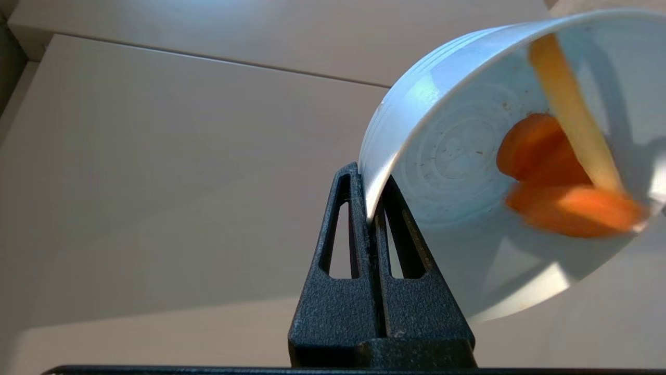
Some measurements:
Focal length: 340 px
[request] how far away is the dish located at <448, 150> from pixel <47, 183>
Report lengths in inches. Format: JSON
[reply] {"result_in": 9.7}
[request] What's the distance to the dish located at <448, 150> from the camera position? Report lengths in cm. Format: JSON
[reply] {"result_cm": 16.4}
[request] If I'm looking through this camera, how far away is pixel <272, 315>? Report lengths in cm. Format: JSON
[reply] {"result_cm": 22.5}
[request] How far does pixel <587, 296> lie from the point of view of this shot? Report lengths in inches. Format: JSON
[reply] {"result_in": 12.8}
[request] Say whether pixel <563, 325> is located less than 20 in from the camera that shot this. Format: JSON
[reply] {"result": true}
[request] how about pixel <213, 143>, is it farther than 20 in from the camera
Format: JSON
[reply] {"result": false}
